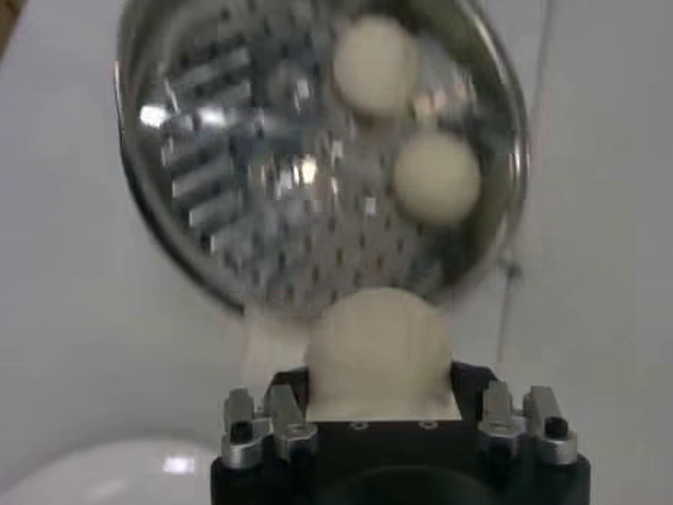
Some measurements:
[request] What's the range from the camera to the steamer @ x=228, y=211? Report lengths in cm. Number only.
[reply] 35.5
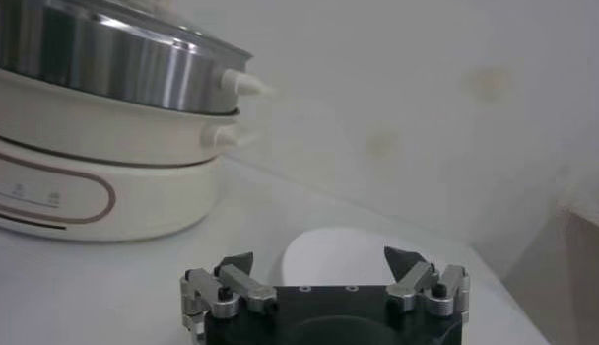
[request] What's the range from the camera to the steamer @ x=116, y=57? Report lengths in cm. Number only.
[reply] 26.5
